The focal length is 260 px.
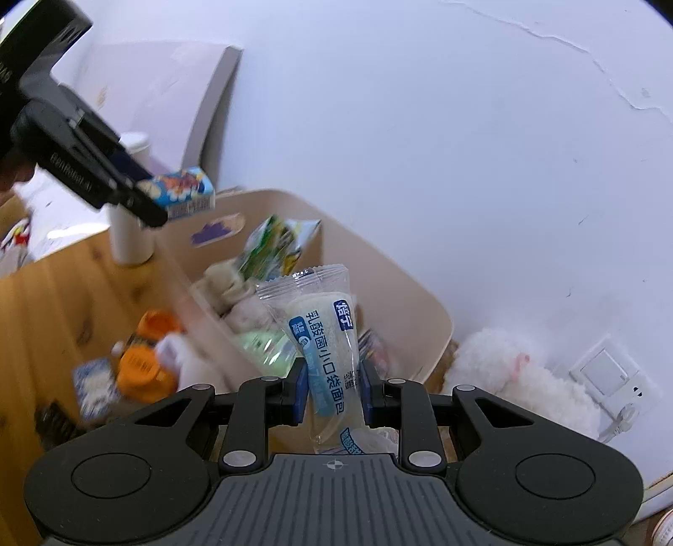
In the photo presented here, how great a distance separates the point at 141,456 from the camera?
1.77 inches

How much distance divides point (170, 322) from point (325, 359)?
0.650 feet

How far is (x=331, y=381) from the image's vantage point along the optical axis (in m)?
0.119

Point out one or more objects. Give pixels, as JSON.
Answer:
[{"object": "clear-wrapped bread packet", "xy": [326, 345]}, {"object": "white plush toy", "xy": [526, 378]}, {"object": "wall socket", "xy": [610, 378]}, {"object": "wooden table", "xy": [51, 303]}]

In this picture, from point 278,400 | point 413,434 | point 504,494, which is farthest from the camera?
point 278,400

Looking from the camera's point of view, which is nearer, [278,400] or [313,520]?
[313,520]

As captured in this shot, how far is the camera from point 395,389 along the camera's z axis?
9.5 centimetres

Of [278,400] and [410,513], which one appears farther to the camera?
[278,400]

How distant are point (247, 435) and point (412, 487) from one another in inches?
1.71

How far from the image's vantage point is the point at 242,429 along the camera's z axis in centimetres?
6.6

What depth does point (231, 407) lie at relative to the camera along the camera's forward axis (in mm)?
83

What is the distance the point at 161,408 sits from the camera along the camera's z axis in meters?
0.071

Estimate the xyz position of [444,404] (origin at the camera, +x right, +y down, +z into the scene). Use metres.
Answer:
(0.041, 0.042, 0.086)

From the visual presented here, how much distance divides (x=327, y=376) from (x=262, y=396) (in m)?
0.041

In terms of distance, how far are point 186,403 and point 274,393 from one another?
34 mm

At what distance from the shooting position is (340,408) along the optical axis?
11.9cm

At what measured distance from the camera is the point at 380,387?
10.1 cm

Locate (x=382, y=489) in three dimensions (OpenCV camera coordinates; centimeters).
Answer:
(1.1, 4.3, 4.6)
